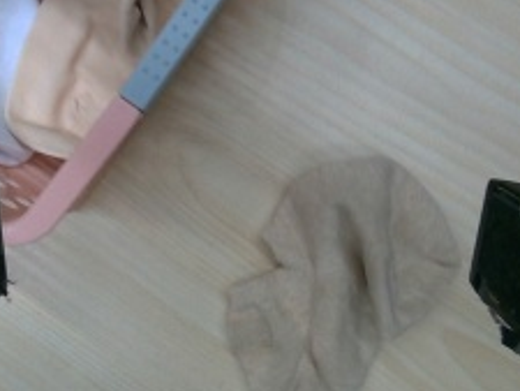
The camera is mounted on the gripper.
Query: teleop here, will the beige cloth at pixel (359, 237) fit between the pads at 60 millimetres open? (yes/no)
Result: No.
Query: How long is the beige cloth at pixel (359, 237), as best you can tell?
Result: The span of the beige cloth at pixel (359, 237) along its longest direction is 128 millimetres.
